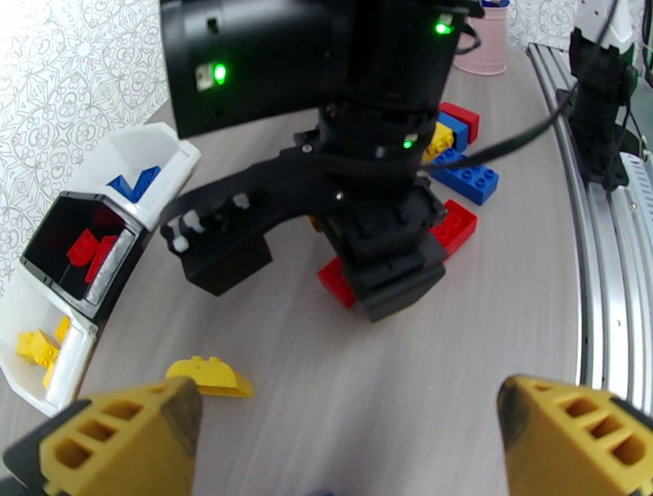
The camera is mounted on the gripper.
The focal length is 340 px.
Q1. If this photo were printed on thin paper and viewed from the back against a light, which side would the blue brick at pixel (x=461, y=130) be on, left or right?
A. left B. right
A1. A. left

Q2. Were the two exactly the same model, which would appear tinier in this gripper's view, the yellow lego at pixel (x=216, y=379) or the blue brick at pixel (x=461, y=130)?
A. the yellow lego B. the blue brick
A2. B. the blue brick

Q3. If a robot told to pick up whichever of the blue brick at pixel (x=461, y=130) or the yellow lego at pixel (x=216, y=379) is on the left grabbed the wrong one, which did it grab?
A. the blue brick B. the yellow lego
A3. A. the blue brick

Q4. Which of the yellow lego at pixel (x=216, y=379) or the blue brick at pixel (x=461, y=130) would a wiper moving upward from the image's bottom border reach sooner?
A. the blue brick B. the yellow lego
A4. B. the yellow lego

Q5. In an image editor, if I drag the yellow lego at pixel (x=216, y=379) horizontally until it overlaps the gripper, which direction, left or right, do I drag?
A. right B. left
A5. A. right

